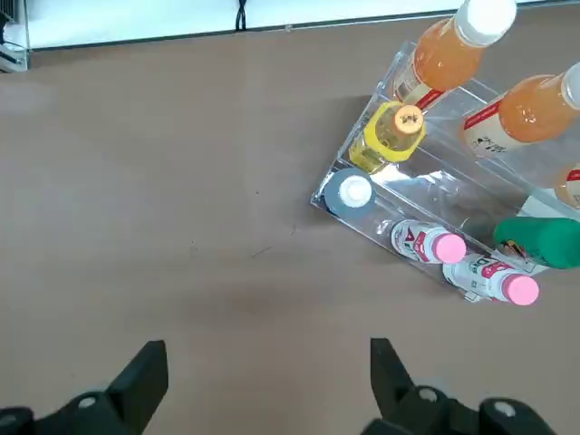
How far past the fingertips, in the pointing direction, is the green bottle? Use cm.
Answer: Approx. 28.3 cm.
What's the sideways correction so the jaws line up with the green bottle? Use cm.
Answer: Right: 32.6 cm.
